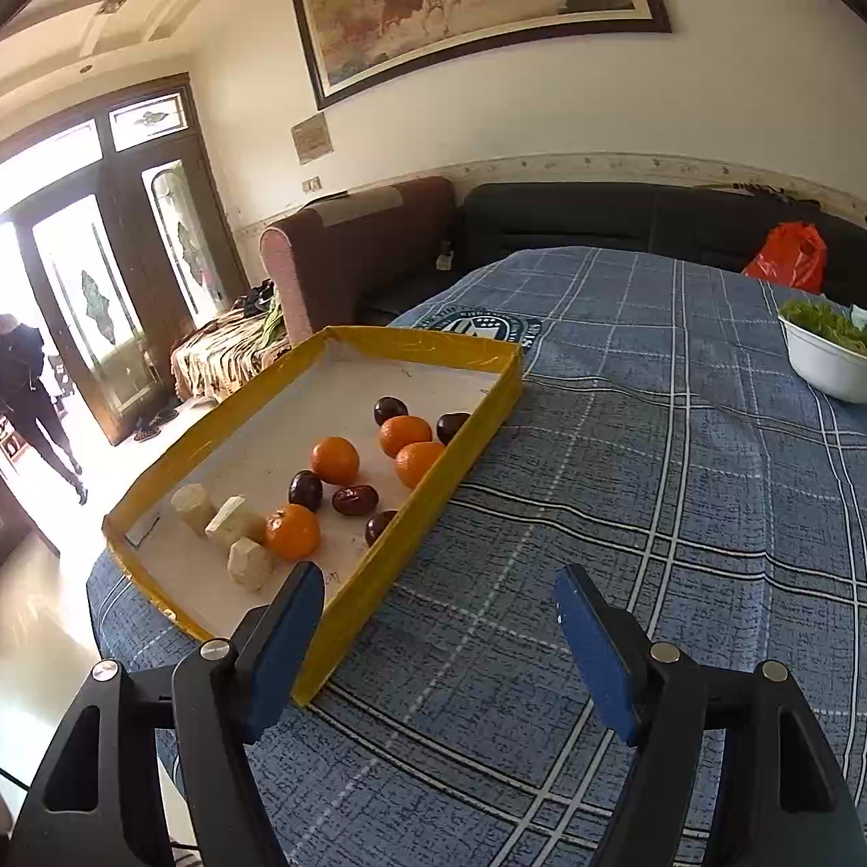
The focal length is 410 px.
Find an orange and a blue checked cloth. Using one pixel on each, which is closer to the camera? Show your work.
Orange: pixel (401, 431), depth ≈ 28.4 cm
Blue checked cloth: pixel (756, 516), depth ≈ 19.8 cm
Comparison: 19.8 < 28.4
Answer: blue checked cloth
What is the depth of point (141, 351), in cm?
235.6
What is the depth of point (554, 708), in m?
0.153
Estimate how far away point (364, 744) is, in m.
0.153
